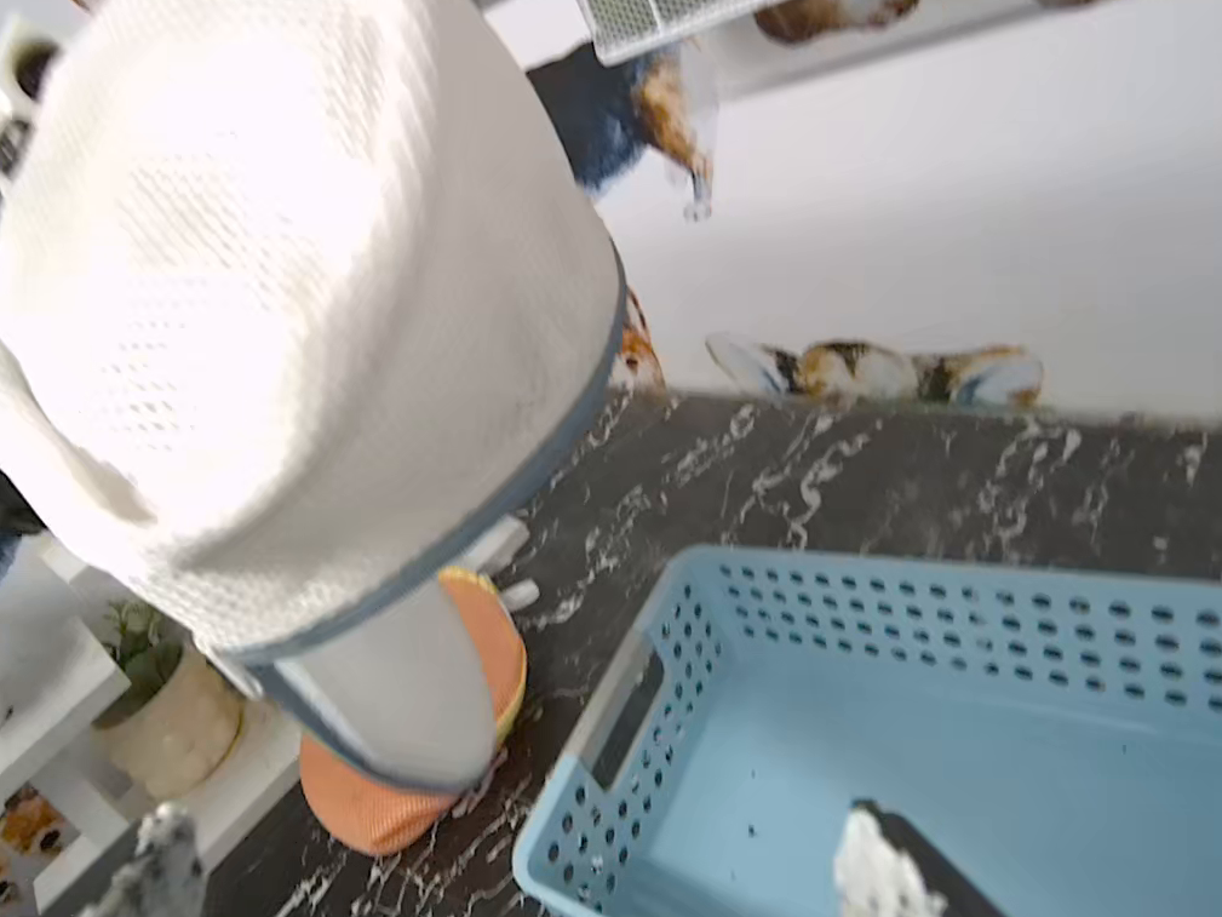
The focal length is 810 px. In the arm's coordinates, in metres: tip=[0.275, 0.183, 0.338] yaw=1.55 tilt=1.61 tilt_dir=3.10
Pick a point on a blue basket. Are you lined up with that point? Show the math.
Blue basket: pixel (1124, 737)
Where the gripper would land if lowered vertically: below the picture
Gap right in the picture ~ 0.162 m
Gap up in the picture ~ 0.223 m
Picture right, in the arm's axes = (cos(yaw), sin(yaw)) = (cos(1.55), sin(1.55)) = (0.021, 1.000)
Picture up, in the arm's axes = (-sin(yaw), cos(yaw)) = (-1.000, 0.021)
Move = gap right * picture right + gap up * picture up = 0.162 * (0.021, 1.000) + 0.223 * (-1.000, 0.021) = (-0.220, 0.167) m
New position = tip + move = (0.275, 0.183) + (-0.220, 0.167) = (0.055, 0.350) m
Distance to move = sqrt((-0.220)**2 + 0.167**2) = 0.276 m
Lined up (within 0.02 m)? 0.276 >= 0.02, so no
